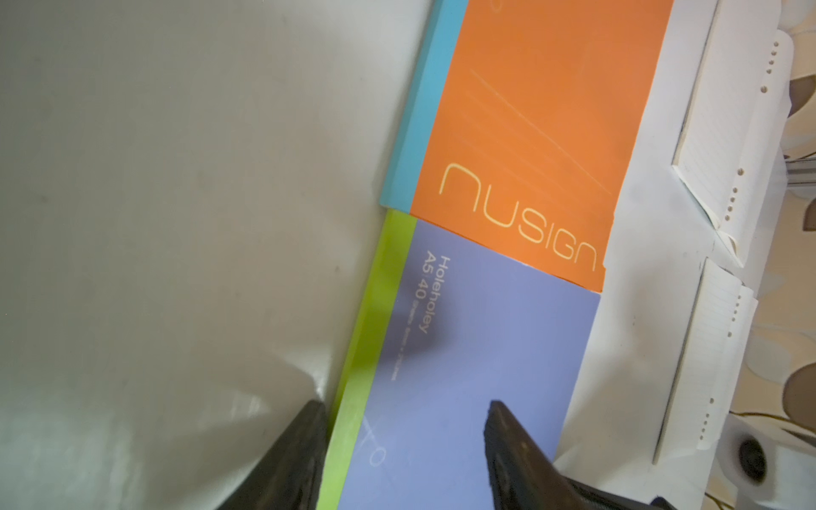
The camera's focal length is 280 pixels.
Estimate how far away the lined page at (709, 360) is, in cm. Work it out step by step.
Physical span ≈ 21.6 cm
Opposite edges: (685, 455), (732, 274)
Span in pixels = sqrt((732 - 685)^2 + (455 - 274)^2) = 187 px
Depth = focal length * physical span / span in pixels = 280 * 21.6 / 187 = 32.3 cm
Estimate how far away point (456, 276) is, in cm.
11.7
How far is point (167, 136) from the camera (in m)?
0.07
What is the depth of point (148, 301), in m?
0.07
